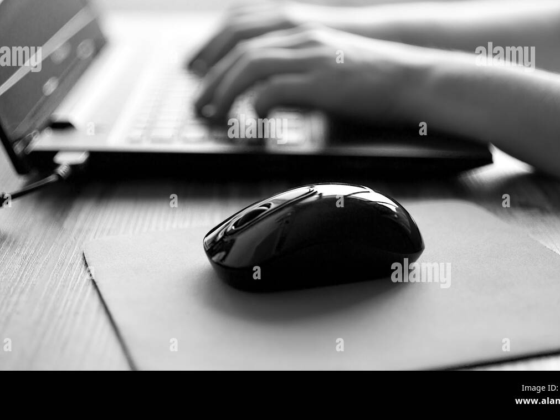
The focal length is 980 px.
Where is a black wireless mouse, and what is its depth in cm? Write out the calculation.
Pixel: (313, 239)
Opposite edges: (205, 252), (416, 226)
Apparent size = √((416 − 205)² + (252 − 226)²) = 213 px
True size ≈ 9.6 cm
Depth = focal length × true size ÷ apparent size = 980 × 9.6 ÷ 213 = 44.2 cm
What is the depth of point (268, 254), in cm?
43.3
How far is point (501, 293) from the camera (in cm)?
44.1
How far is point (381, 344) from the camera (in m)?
0.41
